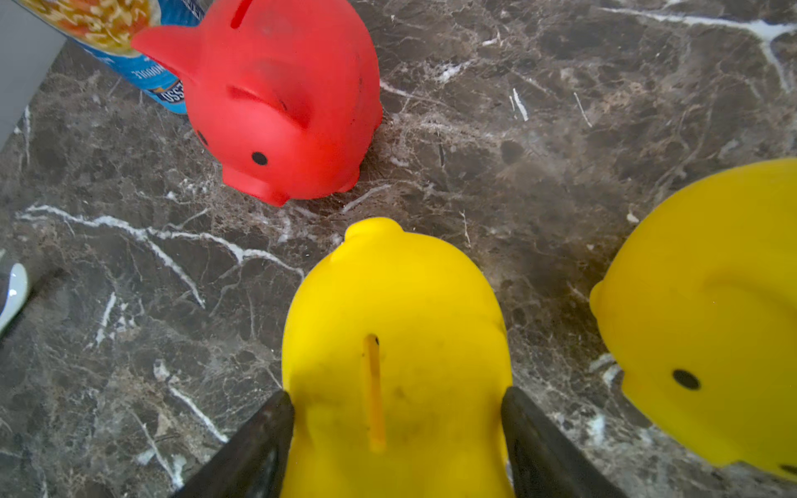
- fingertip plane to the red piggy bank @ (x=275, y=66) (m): 0.074
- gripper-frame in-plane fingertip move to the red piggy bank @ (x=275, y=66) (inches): 2.1 left and 3.9 up
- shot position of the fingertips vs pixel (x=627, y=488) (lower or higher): higher
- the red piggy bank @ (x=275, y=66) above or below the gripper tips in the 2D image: above
